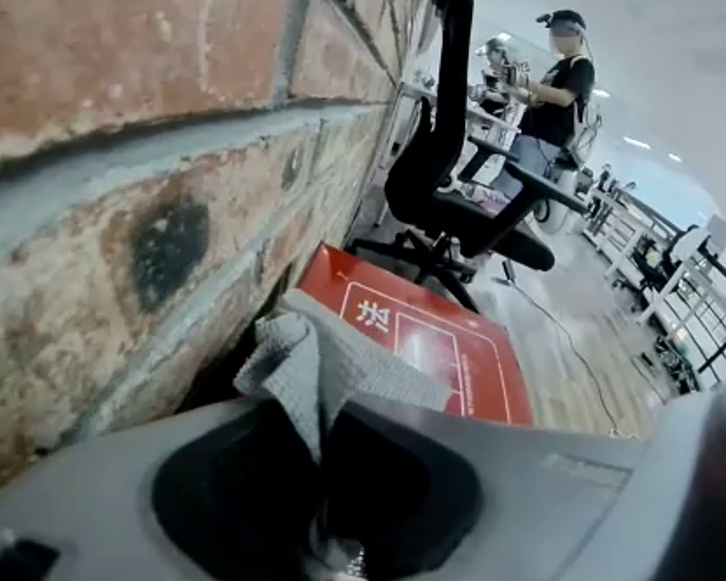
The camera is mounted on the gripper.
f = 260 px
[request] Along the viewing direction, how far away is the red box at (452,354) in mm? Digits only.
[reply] 184
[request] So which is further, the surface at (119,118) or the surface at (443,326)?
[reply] surface at (443,326)
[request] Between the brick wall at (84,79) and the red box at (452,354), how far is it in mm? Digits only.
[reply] 208
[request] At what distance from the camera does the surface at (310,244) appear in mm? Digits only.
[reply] 284
